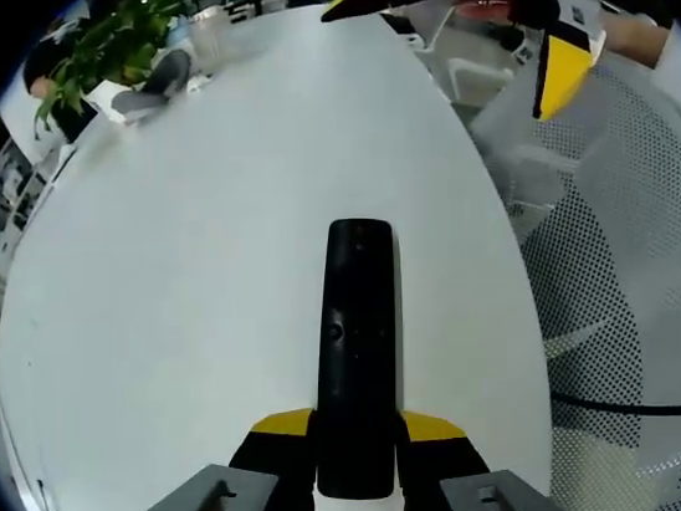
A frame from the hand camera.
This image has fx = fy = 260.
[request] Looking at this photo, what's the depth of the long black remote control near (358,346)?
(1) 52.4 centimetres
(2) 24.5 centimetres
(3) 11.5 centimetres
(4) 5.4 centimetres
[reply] (3) 11.5 centimetres
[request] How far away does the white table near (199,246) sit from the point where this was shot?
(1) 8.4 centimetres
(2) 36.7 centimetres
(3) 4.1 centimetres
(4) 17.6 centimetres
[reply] (4) 17.6 centimetres
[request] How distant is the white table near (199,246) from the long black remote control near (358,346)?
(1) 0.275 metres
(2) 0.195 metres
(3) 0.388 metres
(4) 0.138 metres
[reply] (4) 0.138 metres
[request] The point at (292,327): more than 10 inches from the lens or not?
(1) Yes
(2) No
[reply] (2) No
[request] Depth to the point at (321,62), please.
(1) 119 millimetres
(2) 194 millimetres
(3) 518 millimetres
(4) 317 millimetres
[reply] (4) 317 millimetres
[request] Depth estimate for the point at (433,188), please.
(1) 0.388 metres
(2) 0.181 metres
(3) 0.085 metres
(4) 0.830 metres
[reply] (2) 0.181 metres
